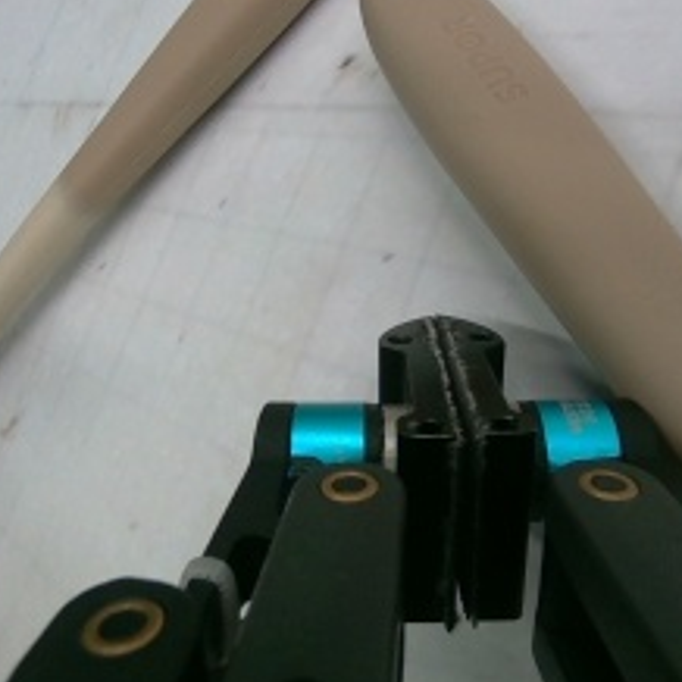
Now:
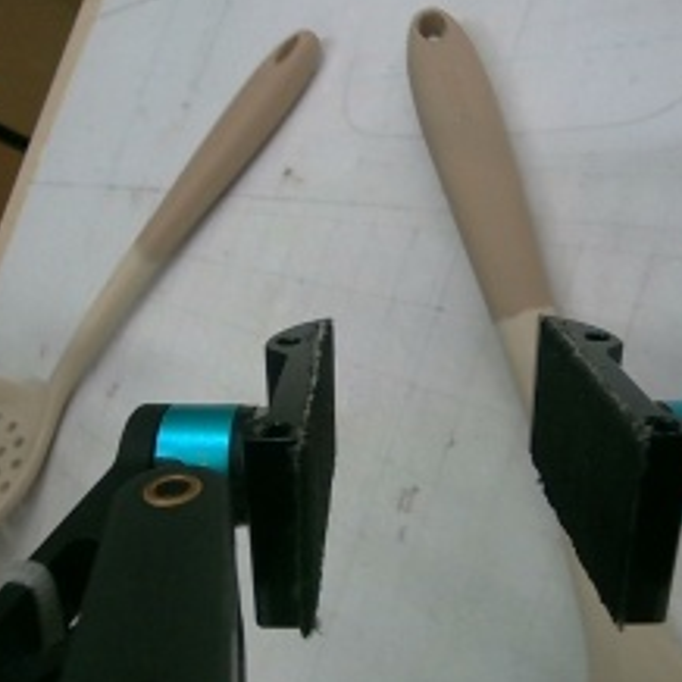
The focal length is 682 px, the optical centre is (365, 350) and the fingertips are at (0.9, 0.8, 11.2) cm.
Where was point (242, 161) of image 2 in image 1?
[255, 49]
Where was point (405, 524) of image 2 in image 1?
out of view
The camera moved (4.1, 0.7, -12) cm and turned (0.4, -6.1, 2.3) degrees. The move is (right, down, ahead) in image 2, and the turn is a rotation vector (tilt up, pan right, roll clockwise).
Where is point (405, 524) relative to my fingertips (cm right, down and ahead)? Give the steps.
Same point in image 1: out of view, so can't triangulate
Depth by eye: about 19.1 cm
Right of the camera = (x - centre x) * depth / focal length = (405 - 365) * 19.1 / 682 = 1.1 cm
Down from the camera = (y - centre y) * depth / focal length = (524 - 350) * 19.1 / 682 = 4.9 cm
Offset = (right, down, depth) - fingertips = (1.1, 4.9, 19.1) - (0.9, 0.8, 11.2) = (0.2, 4.1, 7.9) cm
Between the fingers? no
